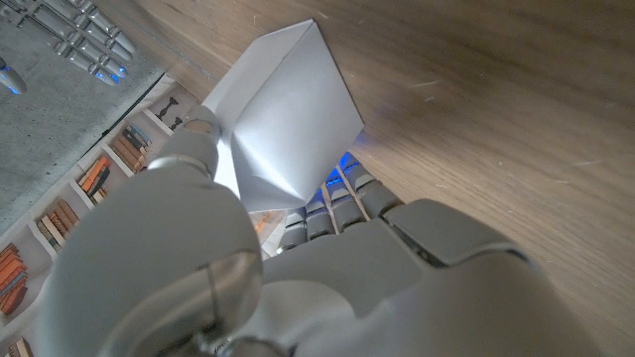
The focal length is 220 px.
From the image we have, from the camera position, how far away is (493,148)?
0.113m

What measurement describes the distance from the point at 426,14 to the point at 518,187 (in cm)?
10.0

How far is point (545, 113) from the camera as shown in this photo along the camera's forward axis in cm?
8.5

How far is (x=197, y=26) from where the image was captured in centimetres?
24.3

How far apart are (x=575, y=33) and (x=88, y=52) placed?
0.448 meters

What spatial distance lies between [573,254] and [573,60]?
123mm

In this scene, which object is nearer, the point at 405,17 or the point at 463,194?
the point at 405,17

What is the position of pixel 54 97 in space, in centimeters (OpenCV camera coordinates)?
(-72.8, -22.3, 62.7)

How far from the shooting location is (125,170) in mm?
667

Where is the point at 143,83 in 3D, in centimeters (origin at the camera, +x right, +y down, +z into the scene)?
(-57.7, -31.3, 75.8)

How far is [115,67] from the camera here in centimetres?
31.5

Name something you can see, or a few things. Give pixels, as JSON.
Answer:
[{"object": "carton", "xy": [283, 118]}]

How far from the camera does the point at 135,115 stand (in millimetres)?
721

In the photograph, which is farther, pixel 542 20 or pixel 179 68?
pixel 179 68

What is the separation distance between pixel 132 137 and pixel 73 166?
21.4cm

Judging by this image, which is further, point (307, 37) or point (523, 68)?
point (307, 37)

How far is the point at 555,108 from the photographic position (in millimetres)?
82

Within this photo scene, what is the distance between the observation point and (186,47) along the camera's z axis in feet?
1.104
